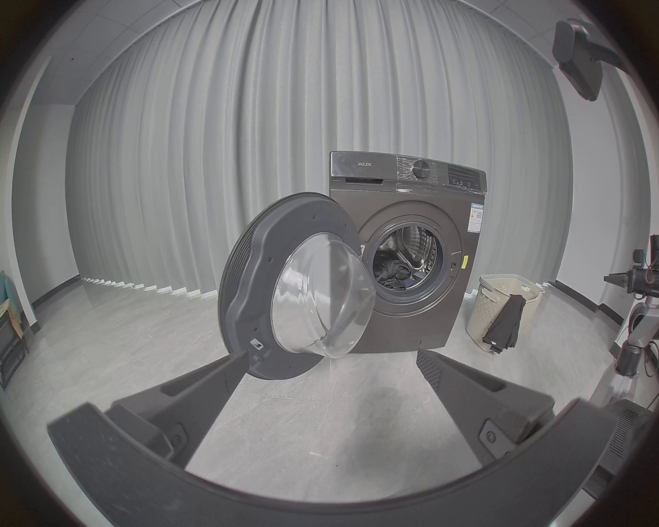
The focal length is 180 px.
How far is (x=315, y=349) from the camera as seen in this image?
318 millimetres

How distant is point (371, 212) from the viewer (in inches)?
22.59

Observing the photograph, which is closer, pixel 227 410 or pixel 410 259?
pixel 227 410

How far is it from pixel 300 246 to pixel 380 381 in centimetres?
67.6

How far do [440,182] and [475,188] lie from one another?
0.157 metres

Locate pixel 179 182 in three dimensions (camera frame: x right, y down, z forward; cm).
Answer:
(-106.1, -56.8, 96.4)

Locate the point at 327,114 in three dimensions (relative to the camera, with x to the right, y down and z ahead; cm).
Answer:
(-1.2, -87.7, 86.9)

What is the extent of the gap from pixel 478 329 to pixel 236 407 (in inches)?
47.68

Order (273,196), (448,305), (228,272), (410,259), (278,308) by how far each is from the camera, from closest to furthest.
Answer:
(228,272), (278,308), (448,305), (410,259), (273,196)

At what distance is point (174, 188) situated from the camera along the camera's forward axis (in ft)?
3.209

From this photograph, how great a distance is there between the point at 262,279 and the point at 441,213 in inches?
24.36

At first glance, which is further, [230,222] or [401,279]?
[230,222]

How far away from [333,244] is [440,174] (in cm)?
45.9

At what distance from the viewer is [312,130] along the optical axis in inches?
36.52

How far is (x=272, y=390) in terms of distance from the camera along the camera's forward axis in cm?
60.2

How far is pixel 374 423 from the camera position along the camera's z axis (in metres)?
0.479

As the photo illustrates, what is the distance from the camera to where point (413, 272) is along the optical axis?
844 millimetres

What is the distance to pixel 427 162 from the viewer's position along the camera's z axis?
1.654 ft

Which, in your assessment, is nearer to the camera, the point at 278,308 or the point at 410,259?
the point at 278,308

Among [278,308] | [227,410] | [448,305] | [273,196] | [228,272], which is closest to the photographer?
[228,272]

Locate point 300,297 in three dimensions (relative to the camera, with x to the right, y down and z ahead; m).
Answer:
(-0.054, 0.064, 0.319)

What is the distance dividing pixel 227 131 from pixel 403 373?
1.643m

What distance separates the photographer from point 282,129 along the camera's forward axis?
2.961 feet
